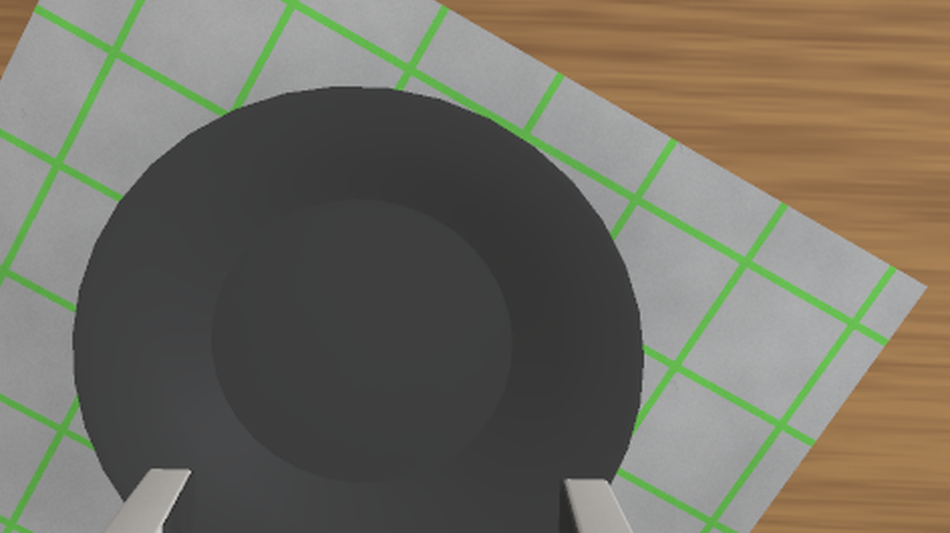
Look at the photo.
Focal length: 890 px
How far is the plate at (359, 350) beyond where the jaws currently end, along the gripper axis? I need it in metres.
Answer:
0.083
Straight-line distance, gripper fingertips to the point at (433, 521)? I need it in metres.
Answer:
0.095
Determine if the end effector, advanced 0.1 m along its pointing direction, would still be short of the point at (103, 133).
Answer:
No
left or right for the plate
Answer:
left
Is the point at (103, 133) left or right of the gripper, and by how much? I need it in metres. Count right as positive.
Answer:
-0.084
